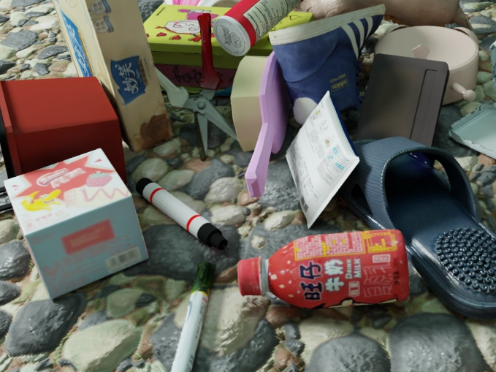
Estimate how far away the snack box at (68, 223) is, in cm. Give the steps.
Edges: (54, 163), (102, 278)
Physical size parallel to the image plane ≈ 11.4 cm
Apparent size = √((102 − 54)² + (278 − 163)²) = 125 px
Focal length ≈ 670 px
Depth = focal length × physical size ÷ apparent size = 670 × 11.4 ÷ 125 = 61.1 cm
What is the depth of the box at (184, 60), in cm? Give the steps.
Edges: (152, 12), (309, 21)
Physical size parallel to the image plane ≈ 20.8 cm
Apparent size = √((309 − 152)² + (21 − 12)²) = 157 px
Depth = focal length × physical size ÷ apparent size = 670 × 20.8 ÷ 157 = 88.8 cm
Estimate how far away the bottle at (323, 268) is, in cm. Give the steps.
Edges: (237, 278), (408, 265)
Physical size parallel to the image plane ≈ 14.3 cm
Apparent size = √((408 − 237)² + (278 − 265)²) = 171 px
Depth = focal length × physical size ÷ apparent size = 670 × 14.3 ÷ 171 = 56.0 cm
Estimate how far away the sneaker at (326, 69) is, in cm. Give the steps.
Edges: (271, 43), (385, 11)
Physical size parallel to the image plane ≈ 14.4 cm
Apparent size = √((385 − 271)² + (43 − 11)²) = 118 px
Depth = focal length × physical size ÷ apparent size = 670 × 14.4 ÷ 118 = 81.8 cm
